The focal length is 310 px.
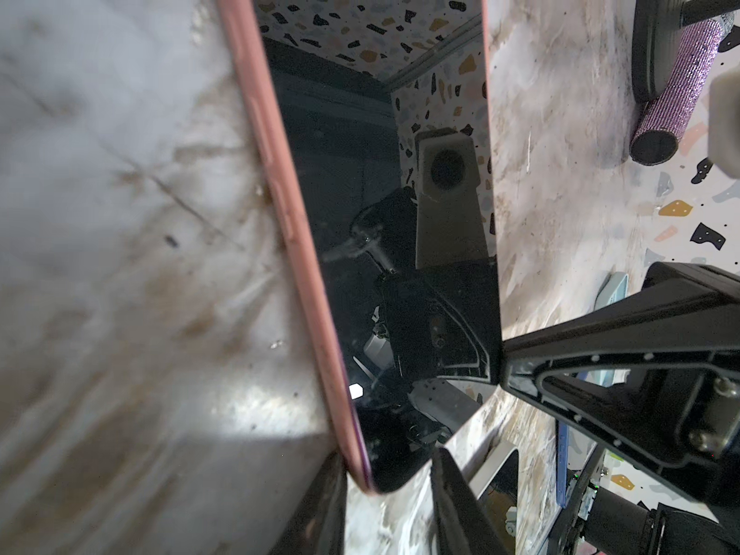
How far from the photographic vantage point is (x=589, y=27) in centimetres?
18.4

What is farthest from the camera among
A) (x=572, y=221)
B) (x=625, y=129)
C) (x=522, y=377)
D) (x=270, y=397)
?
(x=625, y=129)

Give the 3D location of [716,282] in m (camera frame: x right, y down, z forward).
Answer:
(0.141, 0.002, 0.118)

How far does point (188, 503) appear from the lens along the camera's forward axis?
0.223ft

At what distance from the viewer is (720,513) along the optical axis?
9.8cm

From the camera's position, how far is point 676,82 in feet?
0.949

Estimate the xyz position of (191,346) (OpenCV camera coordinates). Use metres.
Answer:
(-0.036, 0.013, 0.065)

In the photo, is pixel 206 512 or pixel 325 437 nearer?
pixel 206 512

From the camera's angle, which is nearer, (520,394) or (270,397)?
(270,397)

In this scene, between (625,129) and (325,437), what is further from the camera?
(625,129)

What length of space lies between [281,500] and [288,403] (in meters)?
0.026

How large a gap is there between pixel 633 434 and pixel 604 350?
0.038 metres

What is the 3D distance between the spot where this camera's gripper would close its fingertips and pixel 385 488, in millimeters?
8

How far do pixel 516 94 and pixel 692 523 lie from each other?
1.420 feet

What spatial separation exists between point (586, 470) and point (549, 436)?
7.28 inches

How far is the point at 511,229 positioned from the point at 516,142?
0.037 metres

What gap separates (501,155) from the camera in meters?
0.136

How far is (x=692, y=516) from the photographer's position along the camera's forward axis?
0.294 m

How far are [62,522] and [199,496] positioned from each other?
2.2cm

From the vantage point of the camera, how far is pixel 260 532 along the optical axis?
0.264 ft

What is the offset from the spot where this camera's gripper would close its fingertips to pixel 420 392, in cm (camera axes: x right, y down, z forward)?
(1.2, -2.0, 0.8)

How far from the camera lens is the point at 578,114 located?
7.55 inches

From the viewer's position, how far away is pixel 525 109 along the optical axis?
0.476ft

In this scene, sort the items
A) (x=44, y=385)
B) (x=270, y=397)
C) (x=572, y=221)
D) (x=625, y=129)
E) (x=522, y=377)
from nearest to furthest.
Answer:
(x=44, y=385), (x=270, y=397), (x=522, y=377), (x=572, y=221), (x=625, y=129)

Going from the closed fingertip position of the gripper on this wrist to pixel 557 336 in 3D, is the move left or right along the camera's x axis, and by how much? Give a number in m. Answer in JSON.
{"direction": "right", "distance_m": 0.069}

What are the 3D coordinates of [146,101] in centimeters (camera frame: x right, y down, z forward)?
(-3.7, -2.8, 5.6)

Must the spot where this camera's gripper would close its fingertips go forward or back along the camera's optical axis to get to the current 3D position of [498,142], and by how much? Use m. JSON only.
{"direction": "forward", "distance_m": 0.042}
